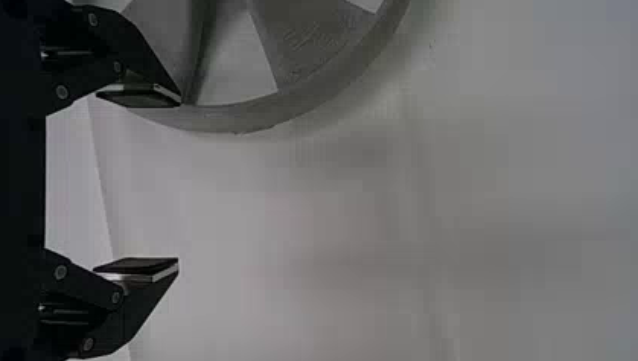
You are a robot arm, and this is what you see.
Give the depth of pixel (555, 185) relative to the camera.
[A] 370 mm
[B] 157 mm
[C] 567 mm
[D] 241 mm
Answer: D
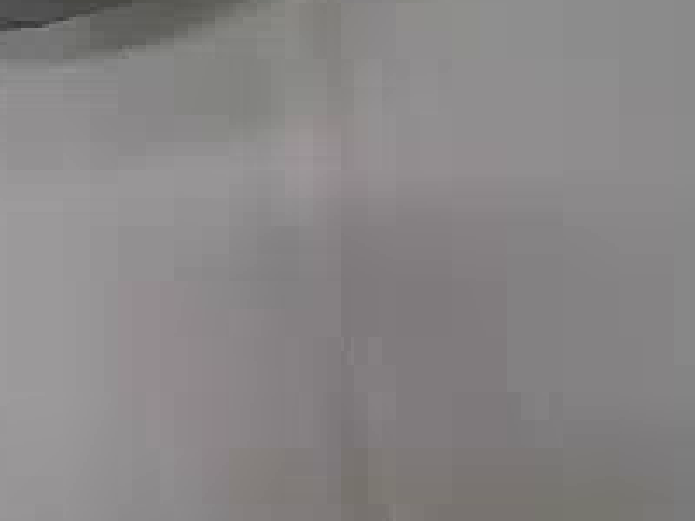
Give the depth of pixel (307, 362) relative to the camera.
[A] 166 mm
[B] 280 mm
[C] 58 mm
[D] 98 mm
Answer: B
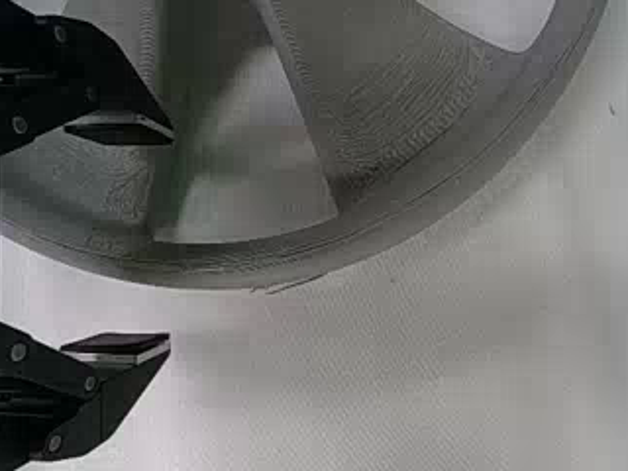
Give the depth of pixel (462, 314) relative to the camera.
[A] 82 mm
[B] 168 mm
[C] 343 mm
[D] 702 mm
Answer: B
